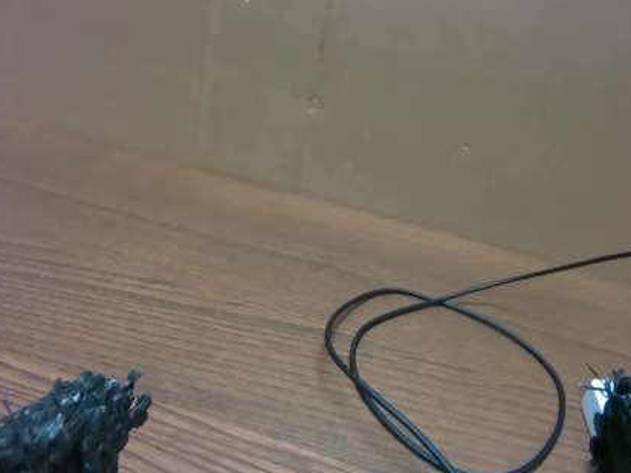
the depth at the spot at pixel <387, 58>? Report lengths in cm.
57 cm

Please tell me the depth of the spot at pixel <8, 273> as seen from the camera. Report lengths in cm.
42 cm

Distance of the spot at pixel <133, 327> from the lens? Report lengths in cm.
39 cm

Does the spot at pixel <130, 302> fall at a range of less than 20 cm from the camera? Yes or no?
No

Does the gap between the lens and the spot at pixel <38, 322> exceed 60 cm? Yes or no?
No

